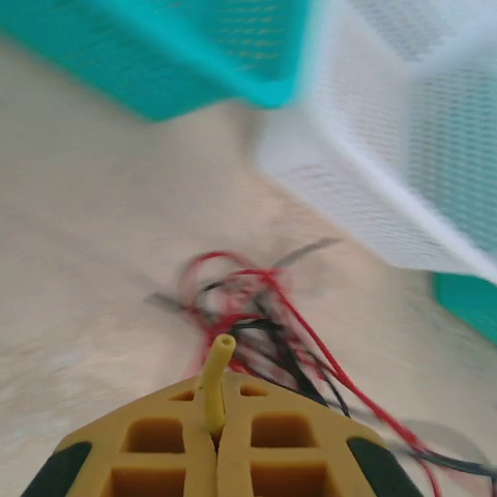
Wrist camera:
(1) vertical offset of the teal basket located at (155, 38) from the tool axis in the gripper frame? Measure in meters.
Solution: Up by 0.076 meters.
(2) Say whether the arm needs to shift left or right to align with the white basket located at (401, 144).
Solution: Right.
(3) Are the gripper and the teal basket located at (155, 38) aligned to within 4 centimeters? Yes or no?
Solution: No.
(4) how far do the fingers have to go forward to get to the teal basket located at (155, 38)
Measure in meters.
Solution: 0.115 meters.
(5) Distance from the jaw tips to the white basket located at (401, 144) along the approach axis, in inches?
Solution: 15.4 inches.
